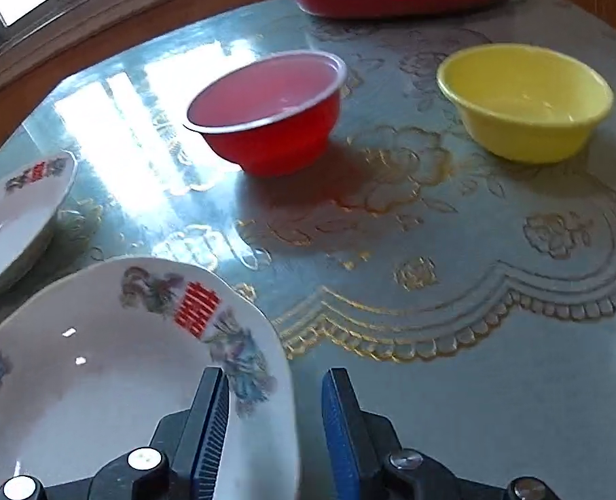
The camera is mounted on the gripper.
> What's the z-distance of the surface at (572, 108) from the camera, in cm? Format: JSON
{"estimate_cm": 23.5}
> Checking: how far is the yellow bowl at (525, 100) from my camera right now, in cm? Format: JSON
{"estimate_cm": 26.4}
